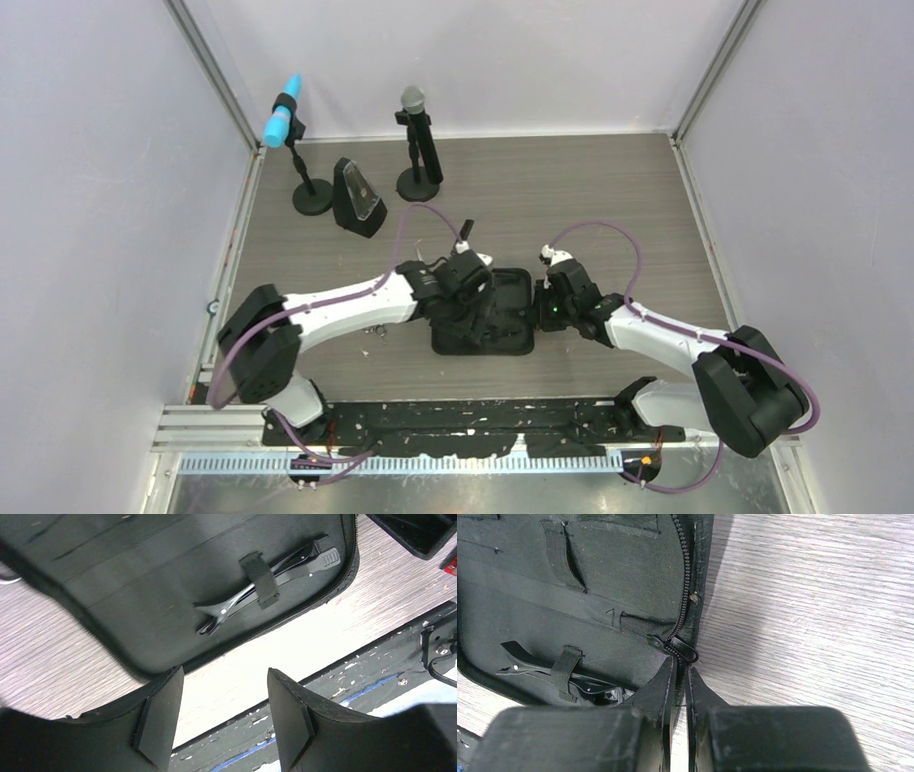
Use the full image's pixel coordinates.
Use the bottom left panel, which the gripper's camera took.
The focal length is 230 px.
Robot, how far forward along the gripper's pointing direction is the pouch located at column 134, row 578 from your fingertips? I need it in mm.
around 60 mm
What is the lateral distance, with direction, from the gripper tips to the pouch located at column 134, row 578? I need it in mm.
left 63 mm
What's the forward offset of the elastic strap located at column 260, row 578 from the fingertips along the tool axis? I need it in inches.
around 2.8 in
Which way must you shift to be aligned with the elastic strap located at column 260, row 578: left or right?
right
